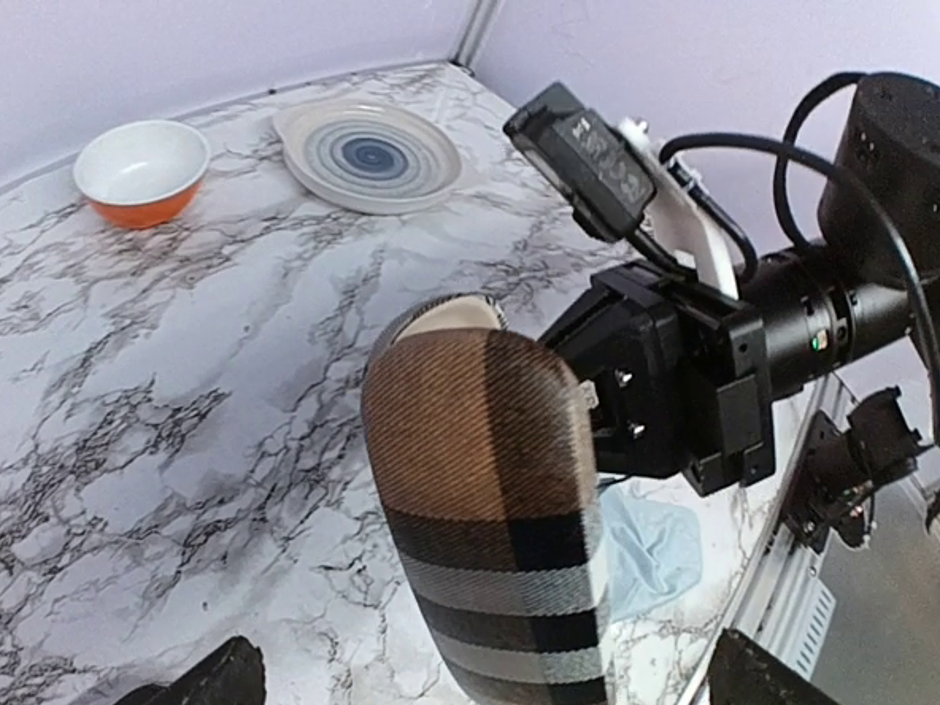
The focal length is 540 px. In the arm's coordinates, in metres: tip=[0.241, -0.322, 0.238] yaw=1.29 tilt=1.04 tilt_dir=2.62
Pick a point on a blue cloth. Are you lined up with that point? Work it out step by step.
Blue cloth: pixel (654, 548)
Going straight down, the gripper lands at: (342, 685)
Gap right in the image ≈ 0.232 m
Gap up in the image ≈ 0.103 m
Image right, in the arm's axes = (cos(yaw), sin(yaw)) = (cos(1.29), sin(1.29)) = (0.277, 0.961)
Image up, in the arm's axes = (-sin(yaw), cos(yaw)) = (-0.961, 0.277)
Move = gap right × image right + gap up × image up = 0.232 × (0.277, 0.961) + 0.103 × (-0.961, 0.277) = (-0.035, 0.251) m
Target = tip + move = (0.241, -0.322) + (-0.035, 0.251) = (0.206, -0.071) m
Distance to move = √((-0.035)² + 0.251²) = 0.253 m
Lined up (within 0.02 m)? 0.253 ≥ 0.02, so no
